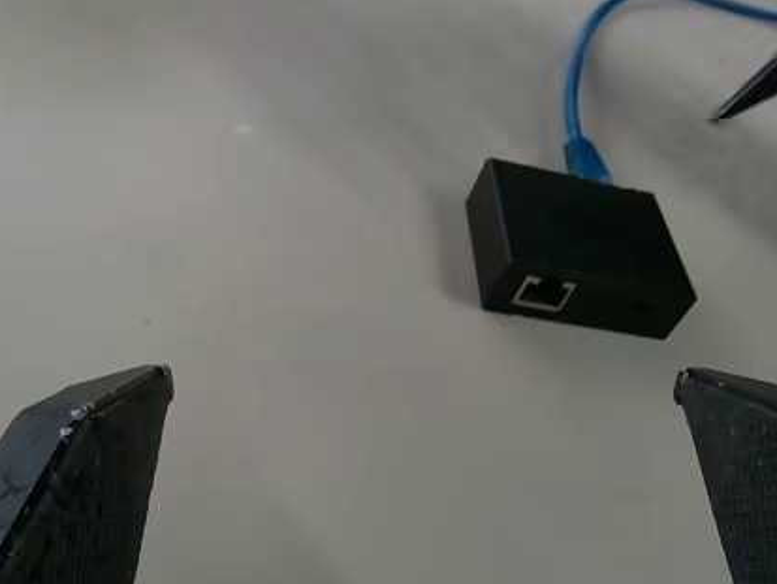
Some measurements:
**The box width?**
5.8 cm

**How far from the camera would you say the box is?**
19.2 cm

